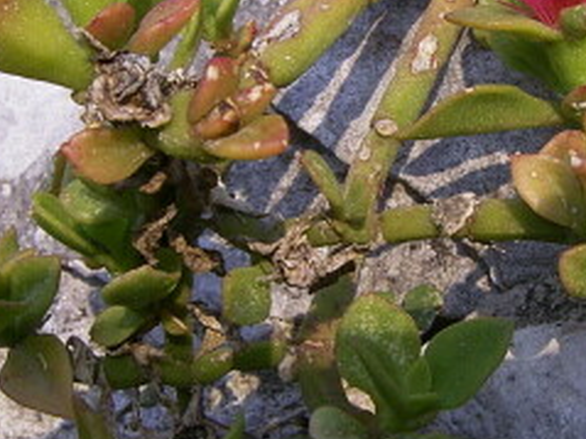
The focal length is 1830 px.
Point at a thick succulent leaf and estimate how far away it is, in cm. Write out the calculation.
Location: (484, 114)
Edges: (398, 136), (555, 106)
Span in pixels = √((555 - 398)² + (136 - 106)²) = 160 px
True span ≈ 2.2 cm
Distance from the camera = focal length × true span / span in pixels = 1830 × 2.2 / 160 = 25.2 cm
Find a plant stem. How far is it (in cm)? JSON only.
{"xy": [410, 89], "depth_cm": 25.8}
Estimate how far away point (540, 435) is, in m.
0.25
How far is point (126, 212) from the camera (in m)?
0.24
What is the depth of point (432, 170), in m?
0.28
